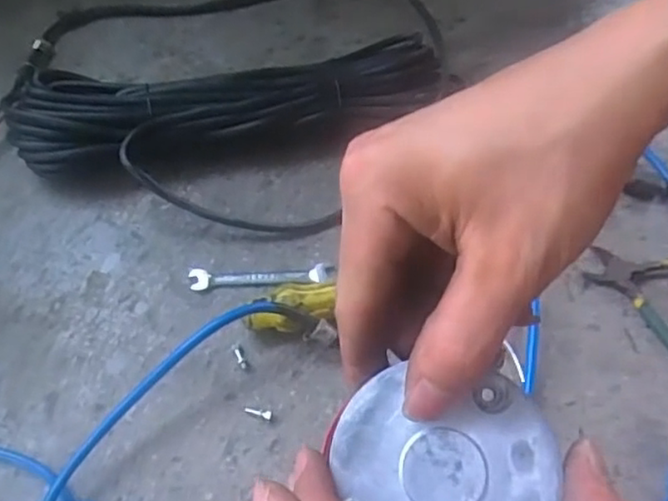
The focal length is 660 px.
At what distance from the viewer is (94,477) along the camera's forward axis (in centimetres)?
43.1

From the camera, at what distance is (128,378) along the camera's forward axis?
47.1cm

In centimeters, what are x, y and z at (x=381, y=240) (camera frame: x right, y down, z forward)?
(1.5, -0.3, 20.9)

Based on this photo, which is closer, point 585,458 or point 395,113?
point 585,458

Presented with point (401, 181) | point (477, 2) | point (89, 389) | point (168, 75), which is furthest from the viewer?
point (477, 2)

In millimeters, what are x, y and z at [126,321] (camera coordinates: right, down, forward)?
(-160, 55, 496)

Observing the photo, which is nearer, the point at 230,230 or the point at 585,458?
the point at 585,458

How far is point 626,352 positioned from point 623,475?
9.4 centimetres

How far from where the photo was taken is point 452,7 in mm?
709

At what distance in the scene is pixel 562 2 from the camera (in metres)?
0.733

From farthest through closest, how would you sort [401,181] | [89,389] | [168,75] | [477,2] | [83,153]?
[477,2]
[168,75]
[83,153]
[89,389]
[401,181]

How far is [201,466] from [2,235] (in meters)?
0.263

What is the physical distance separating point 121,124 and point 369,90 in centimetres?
21.1

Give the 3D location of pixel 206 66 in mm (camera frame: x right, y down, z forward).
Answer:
(-128, -184, 653)

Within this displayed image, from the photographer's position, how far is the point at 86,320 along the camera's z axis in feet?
1.620

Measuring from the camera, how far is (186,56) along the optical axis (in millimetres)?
655

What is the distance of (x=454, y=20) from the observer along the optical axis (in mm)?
700

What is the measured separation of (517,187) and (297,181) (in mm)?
392

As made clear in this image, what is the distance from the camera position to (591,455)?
21.8 centimetres

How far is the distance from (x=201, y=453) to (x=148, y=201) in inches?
8.83

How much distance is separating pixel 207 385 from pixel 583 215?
33.7cm

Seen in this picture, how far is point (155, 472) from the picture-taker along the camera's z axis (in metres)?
0.437

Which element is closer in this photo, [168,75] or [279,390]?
[279,390]
